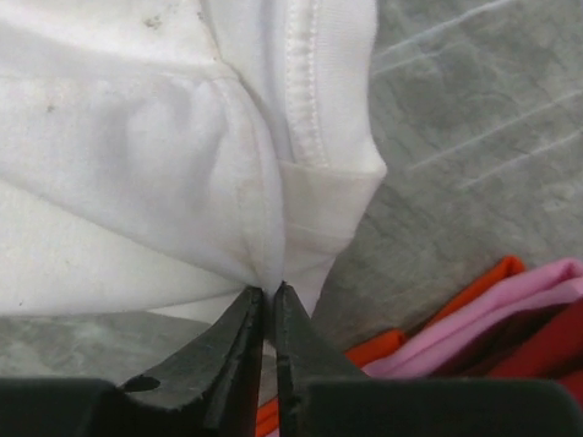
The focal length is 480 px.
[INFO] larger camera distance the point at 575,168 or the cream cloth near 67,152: The point at 575,168
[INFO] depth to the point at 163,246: 14.0 centimeters
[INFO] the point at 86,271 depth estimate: 14.1 centimeters
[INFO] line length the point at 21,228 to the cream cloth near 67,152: 2.9 centimeters
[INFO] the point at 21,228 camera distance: 13.5 centimeters
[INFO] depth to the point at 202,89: 13.4 centimeters
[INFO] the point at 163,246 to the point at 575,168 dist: 17.7 centimeters
